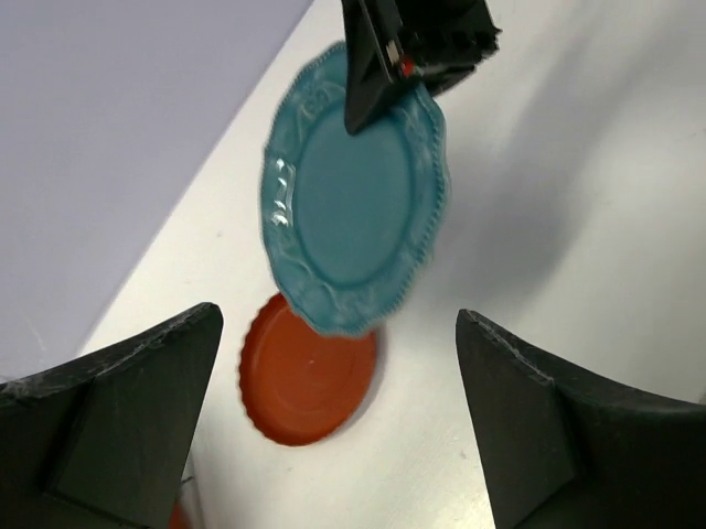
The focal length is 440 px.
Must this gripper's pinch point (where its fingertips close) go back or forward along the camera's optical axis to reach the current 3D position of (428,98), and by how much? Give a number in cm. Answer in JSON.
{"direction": "forward", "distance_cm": 9.2}

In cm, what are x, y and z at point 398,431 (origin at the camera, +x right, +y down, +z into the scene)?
(4.1, 14.5, 38.5)

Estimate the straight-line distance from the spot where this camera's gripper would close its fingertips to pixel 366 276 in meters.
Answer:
0.15

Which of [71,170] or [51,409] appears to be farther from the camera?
[71,170]

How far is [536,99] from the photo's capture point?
1.415 feet

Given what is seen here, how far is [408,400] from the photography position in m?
0.39

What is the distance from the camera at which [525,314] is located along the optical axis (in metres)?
0.36

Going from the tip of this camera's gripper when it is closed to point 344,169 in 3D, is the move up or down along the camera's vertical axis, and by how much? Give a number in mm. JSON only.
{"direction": "up", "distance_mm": 88}

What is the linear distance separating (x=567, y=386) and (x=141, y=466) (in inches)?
3.63

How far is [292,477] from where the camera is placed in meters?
0.42

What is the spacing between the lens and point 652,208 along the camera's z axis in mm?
342

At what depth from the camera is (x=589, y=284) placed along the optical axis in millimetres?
346

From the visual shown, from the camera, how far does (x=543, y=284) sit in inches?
14.40

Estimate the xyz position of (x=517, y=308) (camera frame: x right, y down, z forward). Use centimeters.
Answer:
(14.1, 3.4, 36.9)

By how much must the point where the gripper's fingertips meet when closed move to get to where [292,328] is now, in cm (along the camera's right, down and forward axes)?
(-6.1, 5.1, 33.7)

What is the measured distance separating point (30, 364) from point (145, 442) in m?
0.73

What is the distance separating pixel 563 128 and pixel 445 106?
0.445 ft

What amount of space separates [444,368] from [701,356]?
184 mm

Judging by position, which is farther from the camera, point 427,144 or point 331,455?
point 331,455

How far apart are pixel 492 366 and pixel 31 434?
3.74 inches

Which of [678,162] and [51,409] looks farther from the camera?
[678,162]

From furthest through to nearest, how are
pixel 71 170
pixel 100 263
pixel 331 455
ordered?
pixel 100 263
pixel 71 170
pixel 331 455

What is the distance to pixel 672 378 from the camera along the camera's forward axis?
0.30 meters

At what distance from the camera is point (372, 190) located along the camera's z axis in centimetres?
29.2

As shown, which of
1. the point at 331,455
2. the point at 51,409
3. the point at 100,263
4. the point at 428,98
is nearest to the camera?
the point at 51,409

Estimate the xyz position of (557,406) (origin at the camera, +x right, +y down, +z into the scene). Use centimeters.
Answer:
(3.6, 2.4, 7.5)

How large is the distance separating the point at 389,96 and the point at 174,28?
19.96 inches
